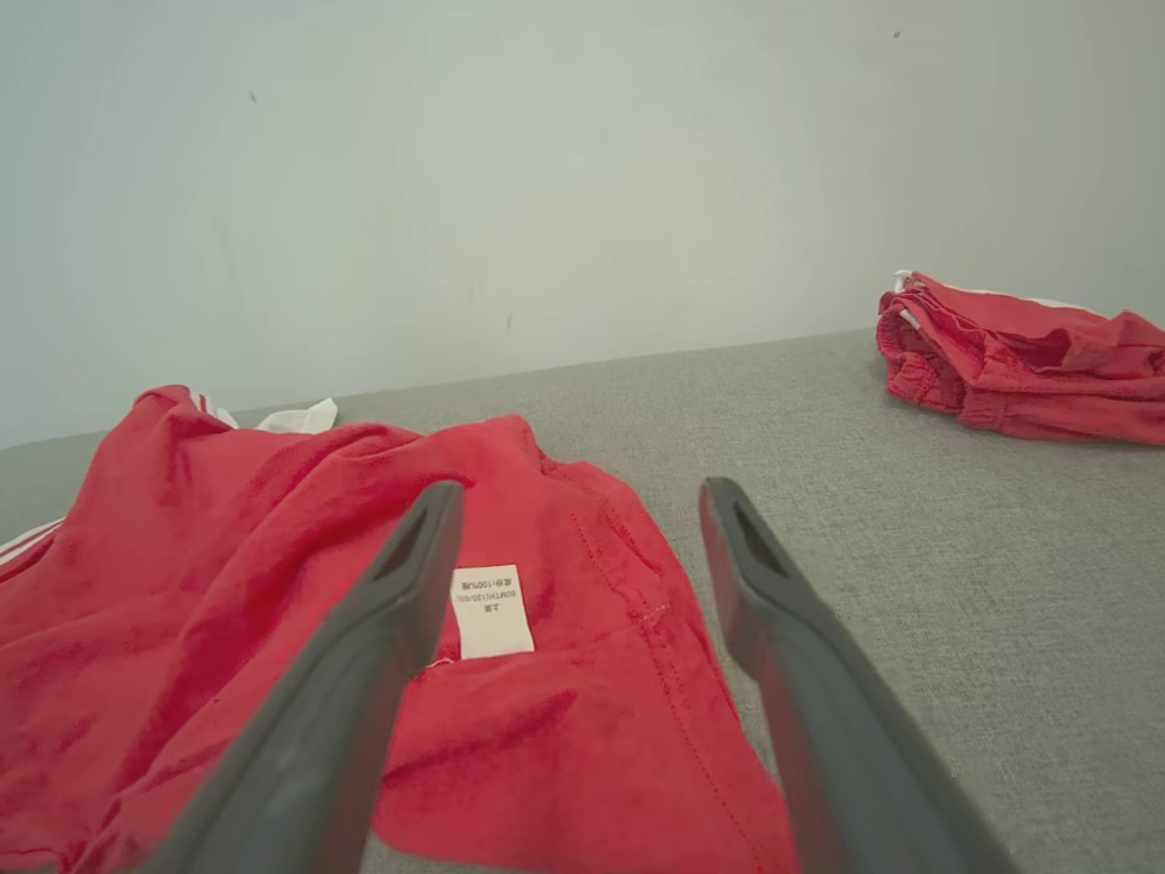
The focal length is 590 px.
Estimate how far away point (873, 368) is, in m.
0.39
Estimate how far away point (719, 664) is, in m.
0.20
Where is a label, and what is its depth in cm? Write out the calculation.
Pixel: (489, 611)
Endpoints: (482, 566), (499, 656)
Span in pixels = √((499 − 482)² + (656 − 566)²) = 92 px
True span ≈ 3.2 cm
Distance = focal length × true span / span in pixels = 590 × 3.2 / 92 = 20.5 cm
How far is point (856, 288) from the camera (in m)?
0.61
